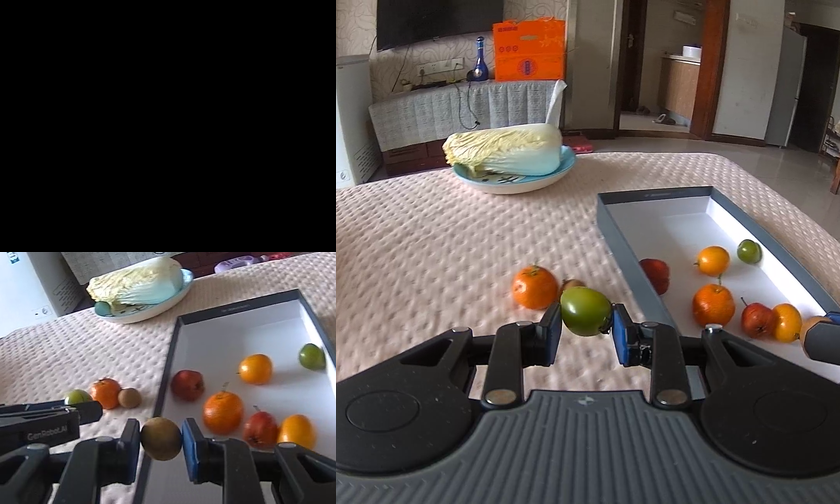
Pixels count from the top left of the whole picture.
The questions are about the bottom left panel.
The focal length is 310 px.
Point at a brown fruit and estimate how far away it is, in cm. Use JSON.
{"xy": [161, 439], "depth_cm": 12.6}
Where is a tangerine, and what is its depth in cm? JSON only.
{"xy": [105, 393], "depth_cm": 35.7}
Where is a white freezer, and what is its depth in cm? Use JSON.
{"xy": [4, 274], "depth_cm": 181.3}
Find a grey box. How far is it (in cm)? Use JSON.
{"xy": [241, 310], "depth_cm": 39.9}
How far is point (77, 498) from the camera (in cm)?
6.1
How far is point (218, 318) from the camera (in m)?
0.410
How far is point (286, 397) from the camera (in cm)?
28.0
